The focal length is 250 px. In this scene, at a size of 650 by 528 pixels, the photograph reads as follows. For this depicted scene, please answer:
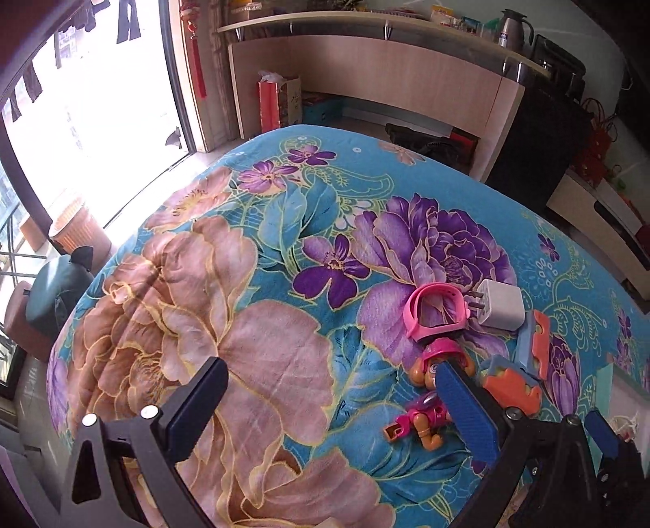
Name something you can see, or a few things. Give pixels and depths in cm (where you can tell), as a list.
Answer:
- steel thermos (512, 29)
- red gift bag (269, 103): 98.0 cm

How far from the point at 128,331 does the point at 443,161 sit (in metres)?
1.25

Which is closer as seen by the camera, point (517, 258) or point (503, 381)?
point (503, 381)

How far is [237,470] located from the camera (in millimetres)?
130

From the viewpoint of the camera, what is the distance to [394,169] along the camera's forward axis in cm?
31.3

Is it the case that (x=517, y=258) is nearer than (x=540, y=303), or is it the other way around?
(x=540, y=303)

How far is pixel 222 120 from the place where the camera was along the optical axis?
108.2 cm

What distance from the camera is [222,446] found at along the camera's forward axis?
13.8 centimetres

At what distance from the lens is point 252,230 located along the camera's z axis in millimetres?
233

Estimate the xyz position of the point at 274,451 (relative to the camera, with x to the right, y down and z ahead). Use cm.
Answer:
(-3.8, 11.2, 13.9)

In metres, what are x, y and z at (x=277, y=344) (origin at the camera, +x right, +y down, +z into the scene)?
(-0.039, 0.043, 0.179)

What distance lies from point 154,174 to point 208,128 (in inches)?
16.71

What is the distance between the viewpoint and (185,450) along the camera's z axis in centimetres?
6.2

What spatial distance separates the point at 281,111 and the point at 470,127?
987 mm

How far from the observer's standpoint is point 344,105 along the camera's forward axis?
135.3 centimetres

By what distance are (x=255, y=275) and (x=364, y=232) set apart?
0.11 metres

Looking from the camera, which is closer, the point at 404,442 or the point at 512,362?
the point at 404,442

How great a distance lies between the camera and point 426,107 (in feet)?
3.28
